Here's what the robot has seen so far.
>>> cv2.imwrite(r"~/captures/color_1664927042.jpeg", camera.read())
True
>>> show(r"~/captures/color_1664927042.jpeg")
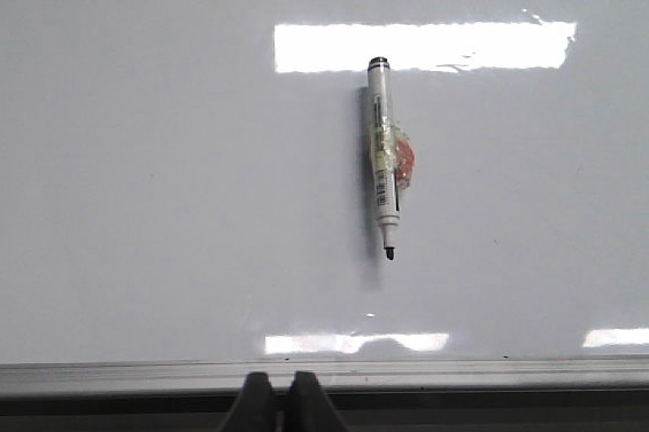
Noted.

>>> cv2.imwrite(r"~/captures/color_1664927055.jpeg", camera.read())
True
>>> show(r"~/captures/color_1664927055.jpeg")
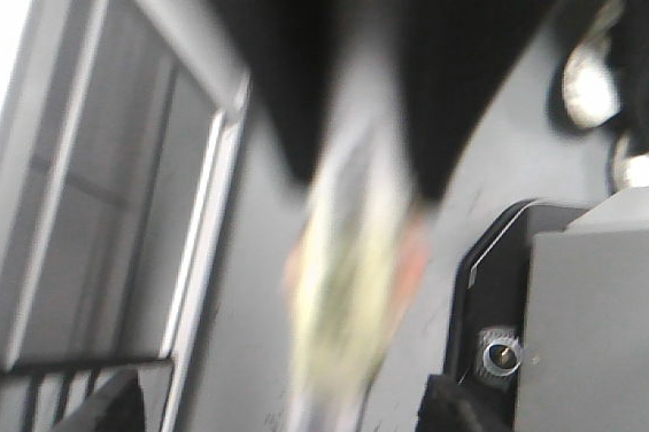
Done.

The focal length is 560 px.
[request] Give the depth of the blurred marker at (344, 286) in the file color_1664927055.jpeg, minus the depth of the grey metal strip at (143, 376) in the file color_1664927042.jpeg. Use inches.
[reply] -9.5 in
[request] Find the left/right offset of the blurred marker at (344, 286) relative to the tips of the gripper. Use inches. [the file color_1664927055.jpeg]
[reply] right 0.4 in
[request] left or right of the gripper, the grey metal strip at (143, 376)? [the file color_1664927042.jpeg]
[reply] left
